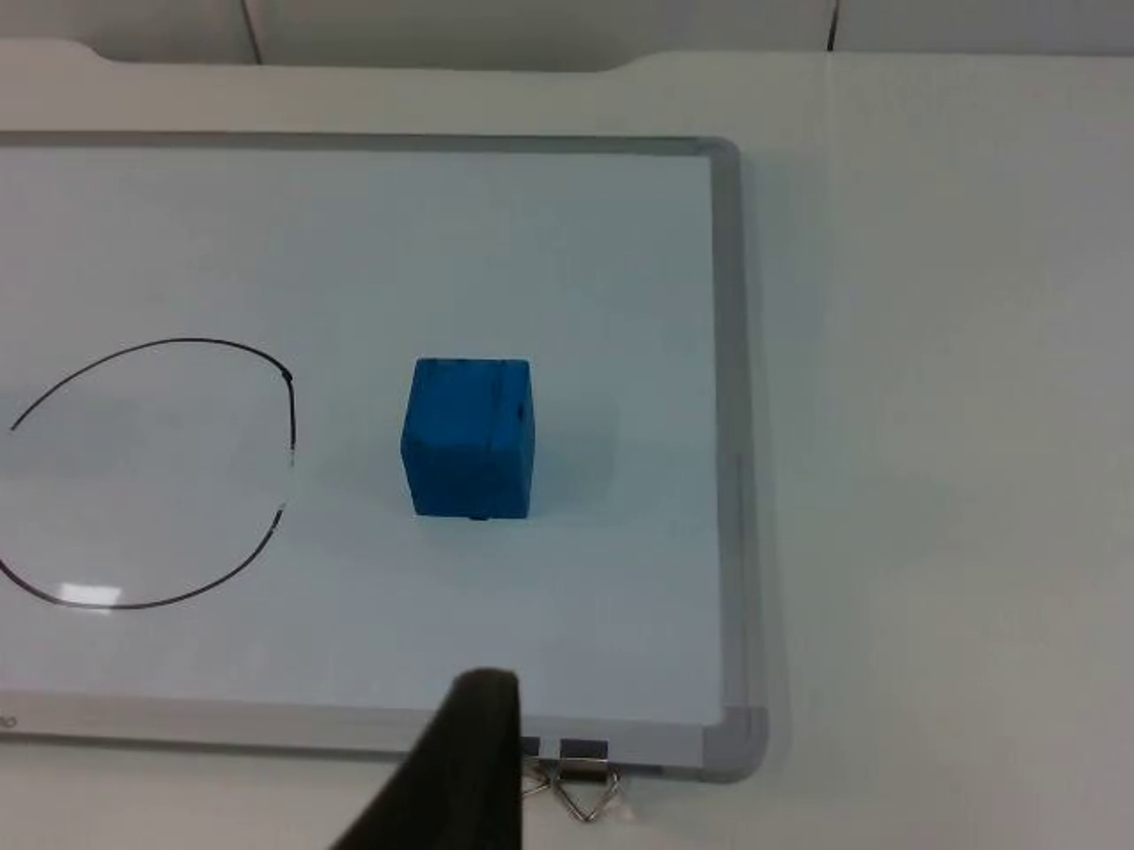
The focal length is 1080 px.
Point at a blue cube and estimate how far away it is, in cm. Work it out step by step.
Position in the image: (470, 438)
Edges: (466, 517), (469, 360)
Span in the image = sqrt((469 - 466)^2 + (517 - 360)^2) = 157 px
Real span ≈ 6.8 cm
Distance from the camera = focal length * real span / span in the image = 1080 * 6.8 / 157 = 46.8 cm
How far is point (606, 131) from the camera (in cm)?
66.0
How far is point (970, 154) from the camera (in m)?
0.625
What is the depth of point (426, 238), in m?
0.593
